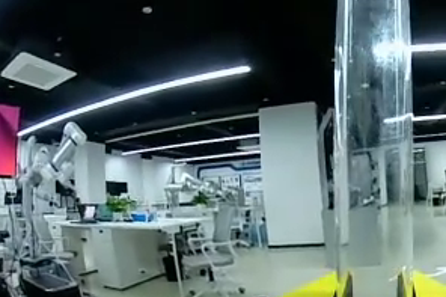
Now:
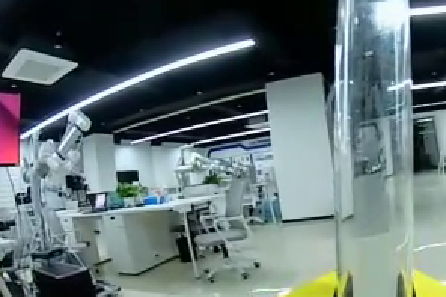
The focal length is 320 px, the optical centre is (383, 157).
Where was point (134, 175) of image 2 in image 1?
[124, 186]
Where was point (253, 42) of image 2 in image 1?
[249, 68]
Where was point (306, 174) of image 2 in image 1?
[295, 200]
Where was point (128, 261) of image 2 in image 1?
[115, 275]
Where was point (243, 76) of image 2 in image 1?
[237, 99]
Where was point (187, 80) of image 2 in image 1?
[182, 99]
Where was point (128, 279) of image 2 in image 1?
[114, 293]
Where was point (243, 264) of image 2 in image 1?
[228, 288]
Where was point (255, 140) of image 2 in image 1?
[245, 162]
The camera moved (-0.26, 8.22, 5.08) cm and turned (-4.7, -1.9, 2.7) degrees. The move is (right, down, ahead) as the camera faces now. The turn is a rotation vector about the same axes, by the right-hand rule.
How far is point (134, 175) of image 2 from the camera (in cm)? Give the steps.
In image 1: (124, 186)
Lens distortion: too large to triangulate
Estimated depth ≈ 481.0 cm
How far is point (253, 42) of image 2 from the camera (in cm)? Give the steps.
In image 1: (249, 68)
Lens distortion: too large to triangulate
Estimated depth ≈ 346.7 cm
